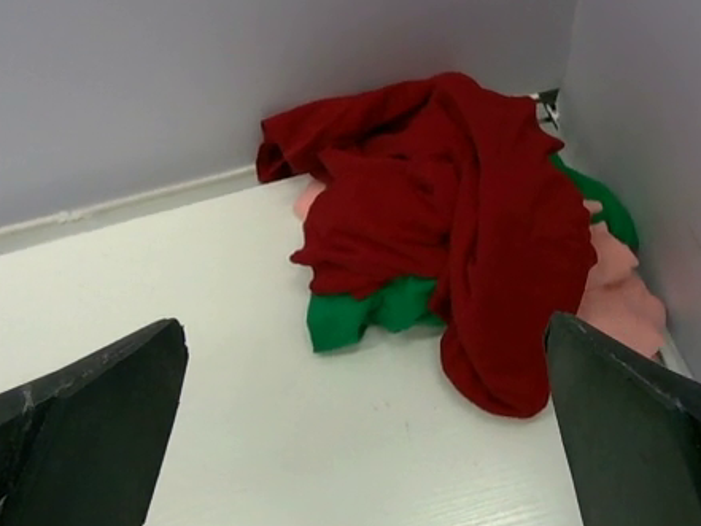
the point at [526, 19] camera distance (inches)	23.3
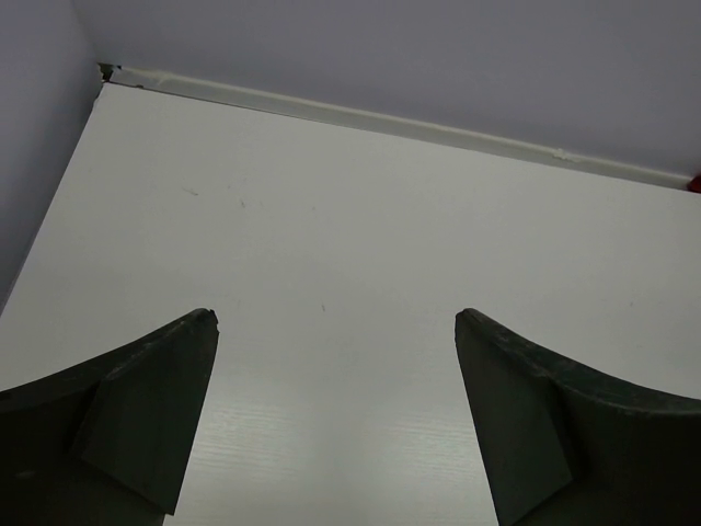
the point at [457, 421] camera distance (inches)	15.8
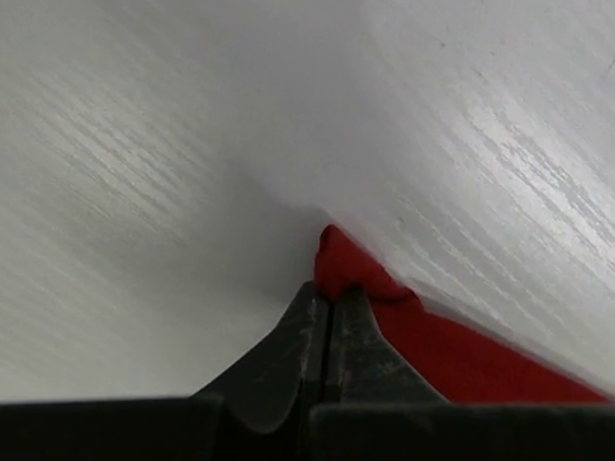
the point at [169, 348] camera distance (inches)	6.1
